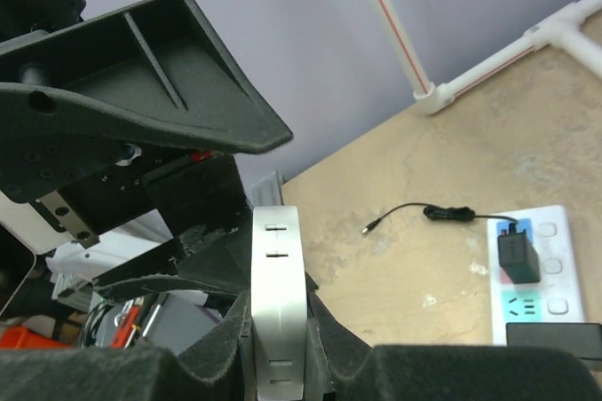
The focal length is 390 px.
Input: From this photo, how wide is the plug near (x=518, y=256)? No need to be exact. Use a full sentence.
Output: A gripper closing on the plug near (x=518, y=256) needs an opening of about 4 cm.
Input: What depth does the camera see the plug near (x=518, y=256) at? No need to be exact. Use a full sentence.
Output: The plug near (x=518, y=256) sits 37 cm from the camera.
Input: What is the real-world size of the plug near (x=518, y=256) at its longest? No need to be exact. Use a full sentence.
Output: Physically, the plug near (x=518, y=256) is about 6 cm in length.
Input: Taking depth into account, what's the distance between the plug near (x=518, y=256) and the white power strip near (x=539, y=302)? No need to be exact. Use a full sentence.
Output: The Euclidean distance from the plug near (x=518, y=256) to the white power strip near (x=539, y=302) measures 6 cm.
